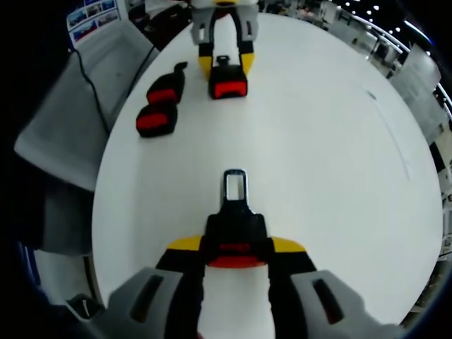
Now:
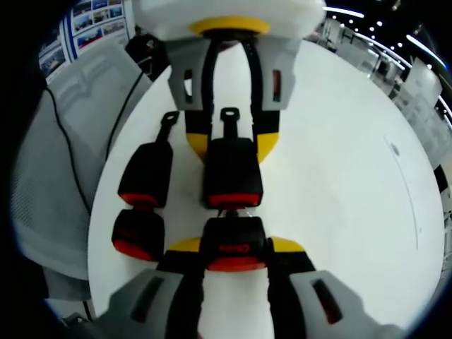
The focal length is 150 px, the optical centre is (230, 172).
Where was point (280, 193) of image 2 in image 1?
[264, 96]
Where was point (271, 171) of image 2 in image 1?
[256, 86]
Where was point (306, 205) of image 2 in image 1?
[284, 104]
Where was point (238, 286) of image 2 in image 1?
[236, 150]
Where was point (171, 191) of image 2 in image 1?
[185, 98]
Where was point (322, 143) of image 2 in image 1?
[296, 76]
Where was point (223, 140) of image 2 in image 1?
[222, 67]
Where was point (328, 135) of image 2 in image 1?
[302, 73]
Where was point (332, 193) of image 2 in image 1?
[305, 101]
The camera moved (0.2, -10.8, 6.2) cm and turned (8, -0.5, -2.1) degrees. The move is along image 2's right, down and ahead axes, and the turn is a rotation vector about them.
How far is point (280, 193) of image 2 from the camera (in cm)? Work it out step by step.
Match in image 1: (264, 96)
Lens distortion: too large to triangulate
Depth by eye: about 15.5 cm
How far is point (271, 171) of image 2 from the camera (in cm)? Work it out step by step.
Match in image 1: (256, 86)
Lens distortion: too large to triangulate
Depth by eye: about 16.8 cm
